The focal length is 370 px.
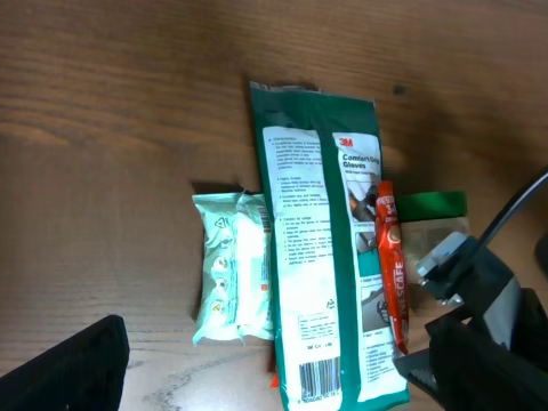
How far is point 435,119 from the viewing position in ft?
1.310

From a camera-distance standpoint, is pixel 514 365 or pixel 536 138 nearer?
pixel 514 365

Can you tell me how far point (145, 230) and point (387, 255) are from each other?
0.210 meters

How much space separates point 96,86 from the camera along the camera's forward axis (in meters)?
0.311

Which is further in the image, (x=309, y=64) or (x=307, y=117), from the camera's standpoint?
(x=309, y=64)

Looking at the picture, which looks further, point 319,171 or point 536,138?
point 536,138

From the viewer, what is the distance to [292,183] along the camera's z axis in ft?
0.988

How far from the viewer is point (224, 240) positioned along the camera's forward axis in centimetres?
30.2

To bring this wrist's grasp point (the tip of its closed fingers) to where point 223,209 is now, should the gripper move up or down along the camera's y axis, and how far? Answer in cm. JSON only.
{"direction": "up", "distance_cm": 3.1}

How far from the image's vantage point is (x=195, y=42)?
33.6 cm

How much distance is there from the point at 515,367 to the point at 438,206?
0.280m

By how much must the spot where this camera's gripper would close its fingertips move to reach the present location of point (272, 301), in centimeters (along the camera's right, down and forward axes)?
(-0.1, 4.4, 20.3)

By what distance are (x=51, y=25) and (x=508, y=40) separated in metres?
0.483

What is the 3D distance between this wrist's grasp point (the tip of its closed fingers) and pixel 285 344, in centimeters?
20.6

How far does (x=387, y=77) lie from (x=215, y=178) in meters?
0.211

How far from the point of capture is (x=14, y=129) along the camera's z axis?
293 mm

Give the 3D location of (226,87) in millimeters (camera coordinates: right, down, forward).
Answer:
(-43, -108, 340)

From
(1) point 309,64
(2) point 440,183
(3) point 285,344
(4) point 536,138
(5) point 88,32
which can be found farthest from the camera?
(4) point 536,138

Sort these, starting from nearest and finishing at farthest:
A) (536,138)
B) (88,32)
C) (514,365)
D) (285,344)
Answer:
(514,365) < (285,344) < (88,32) < (536,138)

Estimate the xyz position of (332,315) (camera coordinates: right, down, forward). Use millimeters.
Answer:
(48, 89, 299)

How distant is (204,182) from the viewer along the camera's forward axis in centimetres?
32.9

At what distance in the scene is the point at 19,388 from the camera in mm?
61

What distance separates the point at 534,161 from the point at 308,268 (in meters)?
0.330

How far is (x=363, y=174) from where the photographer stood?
1.079 feet

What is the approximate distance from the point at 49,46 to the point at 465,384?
361 mm

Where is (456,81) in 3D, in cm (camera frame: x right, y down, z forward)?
(20.3, -13.8, 41.0)

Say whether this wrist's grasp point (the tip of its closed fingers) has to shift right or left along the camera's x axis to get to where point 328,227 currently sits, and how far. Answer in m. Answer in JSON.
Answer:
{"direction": "right", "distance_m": 0.045}
